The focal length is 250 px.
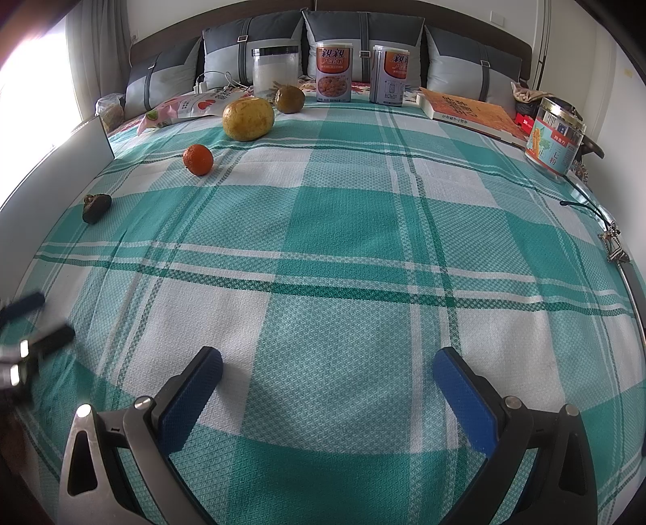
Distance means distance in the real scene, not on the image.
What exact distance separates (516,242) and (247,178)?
9.28 inches

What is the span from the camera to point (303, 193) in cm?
18.4

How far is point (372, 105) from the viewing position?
1.168 ft

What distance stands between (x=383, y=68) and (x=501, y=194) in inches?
11.97

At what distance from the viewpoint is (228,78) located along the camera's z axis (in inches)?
33.28

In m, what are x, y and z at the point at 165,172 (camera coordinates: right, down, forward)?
(-0.186, -0.122, 0.223)

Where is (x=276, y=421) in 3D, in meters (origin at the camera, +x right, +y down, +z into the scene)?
(-0.021, 0.061, 0.092)

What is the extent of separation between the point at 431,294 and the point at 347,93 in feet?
1.31

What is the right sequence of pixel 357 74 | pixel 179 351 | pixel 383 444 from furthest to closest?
pixel 357 74
pixel 179 351
pixel 383 444

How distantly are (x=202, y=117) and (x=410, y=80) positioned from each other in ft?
3.42

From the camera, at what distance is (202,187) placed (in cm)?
19.6

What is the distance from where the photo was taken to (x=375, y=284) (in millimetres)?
134

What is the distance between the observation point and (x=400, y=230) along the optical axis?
0.16 metres

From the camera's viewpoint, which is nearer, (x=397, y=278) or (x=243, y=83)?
(x=397, y=278)

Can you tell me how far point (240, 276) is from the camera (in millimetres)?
137

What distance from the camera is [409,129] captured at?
286 millimetres

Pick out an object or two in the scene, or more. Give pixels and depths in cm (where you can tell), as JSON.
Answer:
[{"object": "large yellow fruit", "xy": [248, 118], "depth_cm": 22.5}, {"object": "green-and-white checked cloth", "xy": [343, 226], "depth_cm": 16.2}, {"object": "clear jar", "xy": [275, 71]}, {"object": "greenish-brown fruit", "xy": [289, 99], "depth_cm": 29.7}, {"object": "small dark fruit", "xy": [96, 207]}]

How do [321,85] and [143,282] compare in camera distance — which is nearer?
[143,282]
